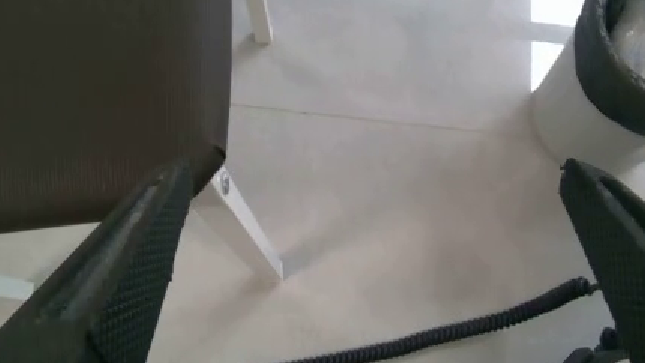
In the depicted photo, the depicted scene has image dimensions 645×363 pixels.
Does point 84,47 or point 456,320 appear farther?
point 456,320

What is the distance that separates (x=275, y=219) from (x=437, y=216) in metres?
0.24

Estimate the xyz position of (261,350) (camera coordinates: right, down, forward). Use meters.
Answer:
(-0.085, 0.239, 0.691)

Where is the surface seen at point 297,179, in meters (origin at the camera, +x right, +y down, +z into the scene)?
(-0.037, -0.003, 0.754)

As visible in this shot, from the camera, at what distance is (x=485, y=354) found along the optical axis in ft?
2.23

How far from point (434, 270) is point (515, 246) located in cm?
12.8

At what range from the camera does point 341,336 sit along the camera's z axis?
0.69m

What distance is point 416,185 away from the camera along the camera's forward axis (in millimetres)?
743

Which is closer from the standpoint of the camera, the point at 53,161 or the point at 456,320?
the point at 53,161

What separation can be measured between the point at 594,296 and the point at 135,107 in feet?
2.28

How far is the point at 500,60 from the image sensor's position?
78.7 cm

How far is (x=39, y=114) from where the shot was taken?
250 mm

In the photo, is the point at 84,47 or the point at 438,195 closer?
the point at 84,47

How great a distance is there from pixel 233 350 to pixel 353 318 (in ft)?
0.58

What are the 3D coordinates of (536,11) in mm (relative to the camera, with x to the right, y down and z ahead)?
(358, -285, 805)

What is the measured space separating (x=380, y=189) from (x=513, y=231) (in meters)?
0.21

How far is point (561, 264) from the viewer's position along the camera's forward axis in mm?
708

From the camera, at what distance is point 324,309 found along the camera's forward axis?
27.66 inches

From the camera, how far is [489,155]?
75.0 centimetres

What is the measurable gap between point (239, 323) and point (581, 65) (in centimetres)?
56.0

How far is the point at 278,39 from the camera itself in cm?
81.2
